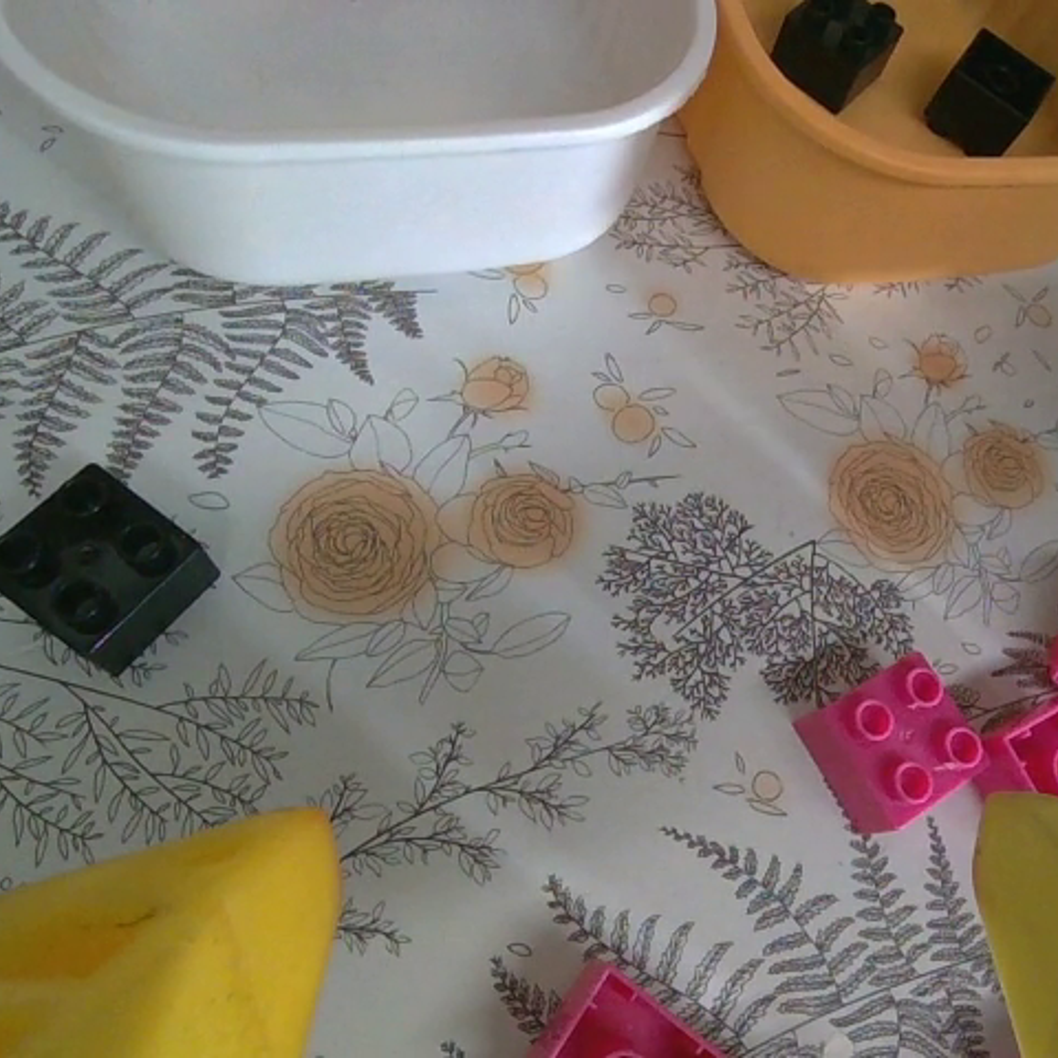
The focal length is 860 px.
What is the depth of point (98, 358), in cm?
21.4
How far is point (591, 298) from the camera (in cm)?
25.3
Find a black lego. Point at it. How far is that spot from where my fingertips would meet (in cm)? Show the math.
Where the fingertips would meet: at (656, 844), depth ≈ 9.4 cm
Black lego: at (93, 563), depth ≈ 17.7 cm
Forward = object depth − fingertip depth = 17.7 − 9.4 = 8.3 cm
Right of the fingertips ≈ -11.5 cm
Down from the fingertips ≈ -2.8 cm
Straight-line distance = √(forward² + right² + down²) = √(8.3² + (-11.5)² + (-2.8)²) = 14.5 cm
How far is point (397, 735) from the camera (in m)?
0.196
